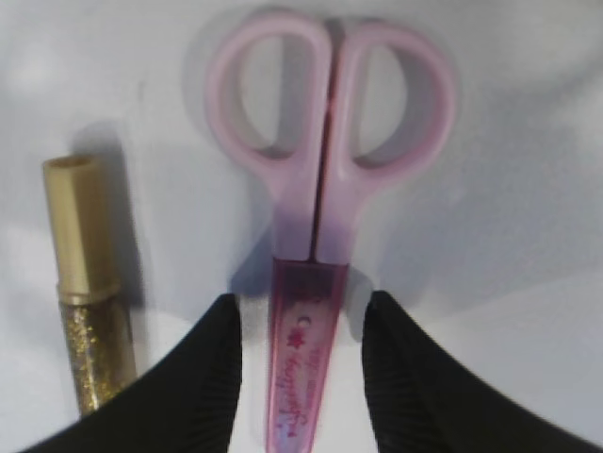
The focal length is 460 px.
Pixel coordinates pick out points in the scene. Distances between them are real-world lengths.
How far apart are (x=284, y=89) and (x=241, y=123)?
0.040 ft

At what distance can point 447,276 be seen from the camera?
4.61 inches

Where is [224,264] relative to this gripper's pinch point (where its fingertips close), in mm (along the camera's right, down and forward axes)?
(-19, -11, -5)

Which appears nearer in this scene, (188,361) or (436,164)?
(188,361)

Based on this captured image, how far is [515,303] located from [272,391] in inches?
2.68

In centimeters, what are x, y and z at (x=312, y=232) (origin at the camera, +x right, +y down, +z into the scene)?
(0.2, 0.6, 11.1)

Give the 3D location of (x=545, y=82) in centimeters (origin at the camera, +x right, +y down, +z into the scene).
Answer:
(5.1, -2.7, 9.9)

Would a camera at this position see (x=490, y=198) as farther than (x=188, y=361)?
Yes

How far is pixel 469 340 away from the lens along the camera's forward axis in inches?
4.90

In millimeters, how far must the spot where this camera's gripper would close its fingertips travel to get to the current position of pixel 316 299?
9

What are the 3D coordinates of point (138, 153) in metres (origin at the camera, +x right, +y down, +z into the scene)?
(-0.038, -0.013, 0.106)

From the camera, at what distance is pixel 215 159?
4.18 inches

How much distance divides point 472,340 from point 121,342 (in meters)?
0.091

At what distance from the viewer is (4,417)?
13.6cm

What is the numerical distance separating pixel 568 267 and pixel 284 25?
89mm

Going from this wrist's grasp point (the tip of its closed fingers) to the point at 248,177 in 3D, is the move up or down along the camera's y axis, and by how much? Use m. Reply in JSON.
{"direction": "up", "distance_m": 0.033}

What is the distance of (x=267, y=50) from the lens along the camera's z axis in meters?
0.097

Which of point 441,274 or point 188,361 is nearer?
point 188,361

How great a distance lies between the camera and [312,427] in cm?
13.1

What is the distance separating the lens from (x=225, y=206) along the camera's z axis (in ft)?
0.362

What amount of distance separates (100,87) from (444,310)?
98 mm

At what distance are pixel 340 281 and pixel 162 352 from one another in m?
0.054

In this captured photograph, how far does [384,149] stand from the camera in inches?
4.13

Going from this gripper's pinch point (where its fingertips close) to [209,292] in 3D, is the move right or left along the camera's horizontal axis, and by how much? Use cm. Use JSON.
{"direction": "left", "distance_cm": 2.3}

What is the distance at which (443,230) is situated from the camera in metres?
0.112
